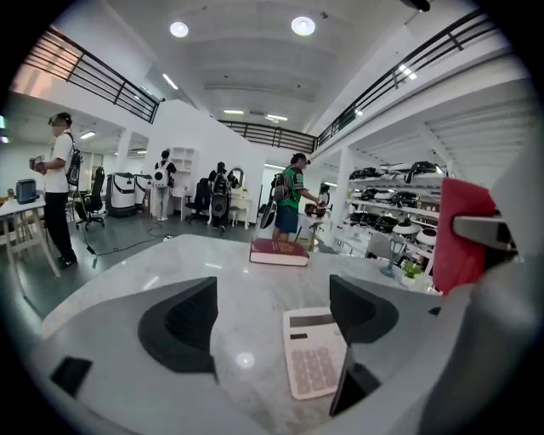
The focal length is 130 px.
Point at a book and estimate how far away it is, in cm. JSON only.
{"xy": [278, 251], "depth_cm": 46.6}
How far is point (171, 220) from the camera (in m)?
2.75
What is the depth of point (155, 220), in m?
2.48
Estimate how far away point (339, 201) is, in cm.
270.3
